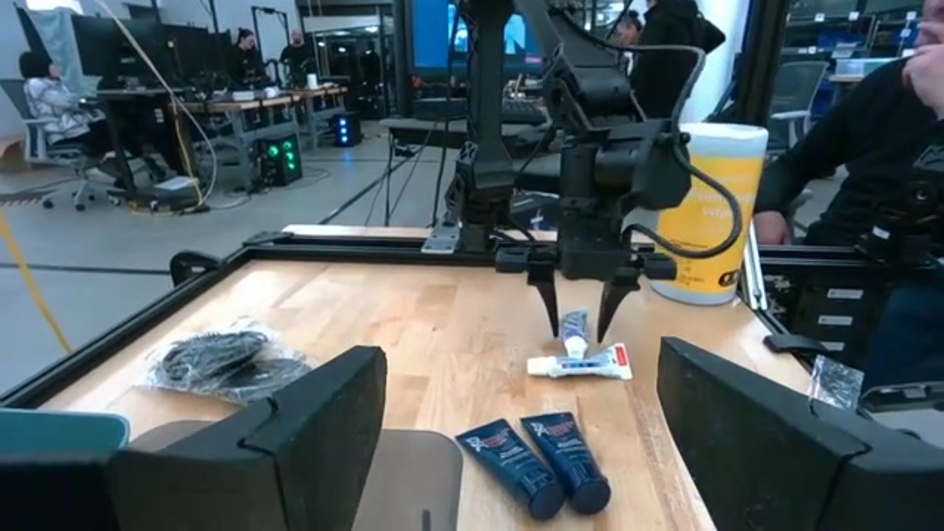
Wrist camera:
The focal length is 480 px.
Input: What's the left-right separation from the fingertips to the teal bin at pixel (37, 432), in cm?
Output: About 29.3 cm left, I think.
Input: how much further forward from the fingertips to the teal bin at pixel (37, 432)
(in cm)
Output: 15.3 cm from the fingertips.
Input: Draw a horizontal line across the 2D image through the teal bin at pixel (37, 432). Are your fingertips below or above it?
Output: In the 2D image, the fingertips are above the teal bin at pixel (37, 432).
